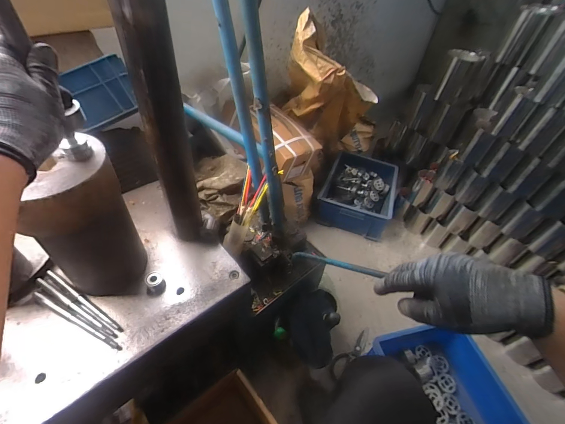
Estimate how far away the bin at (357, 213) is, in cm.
129.7
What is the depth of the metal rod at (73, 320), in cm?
48.1
